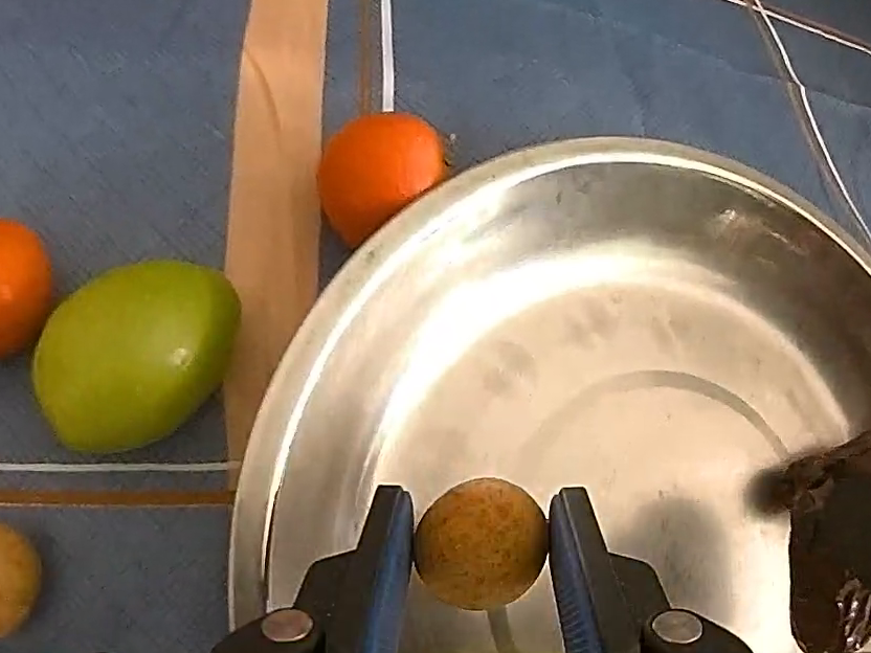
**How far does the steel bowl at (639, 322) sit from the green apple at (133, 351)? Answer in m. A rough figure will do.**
0.14 meters.

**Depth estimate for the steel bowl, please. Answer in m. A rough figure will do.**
0.19 meters.

